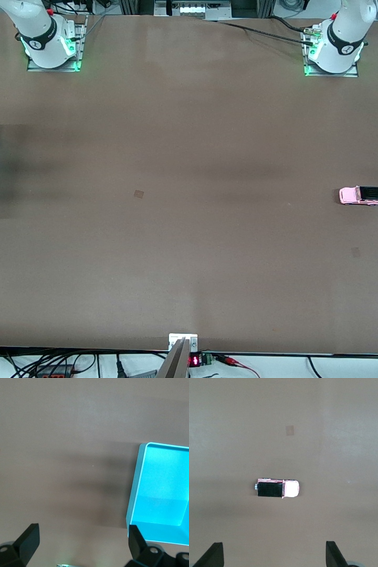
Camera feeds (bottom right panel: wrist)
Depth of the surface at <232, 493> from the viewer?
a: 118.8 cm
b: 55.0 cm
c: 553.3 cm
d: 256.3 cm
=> b: 55.0 cm
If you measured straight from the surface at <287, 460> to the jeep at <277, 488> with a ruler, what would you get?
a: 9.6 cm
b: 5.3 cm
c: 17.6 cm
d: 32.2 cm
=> a: 9.6 cm
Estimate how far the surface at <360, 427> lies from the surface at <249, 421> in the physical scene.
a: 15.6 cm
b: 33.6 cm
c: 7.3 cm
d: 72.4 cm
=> b: 33.6 cm
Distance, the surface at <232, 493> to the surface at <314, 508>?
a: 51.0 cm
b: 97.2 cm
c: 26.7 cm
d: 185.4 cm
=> c: 26.7 cm
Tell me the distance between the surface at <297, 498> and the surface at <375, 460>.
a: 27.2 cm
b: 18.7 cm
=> a: 27.2 cm
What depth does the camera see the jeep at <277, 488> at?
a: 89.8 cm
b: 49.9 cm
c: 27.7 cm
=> b: 49.9 cm
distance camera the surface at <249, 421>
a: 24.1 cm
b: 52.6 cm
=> b: 52.6 cm
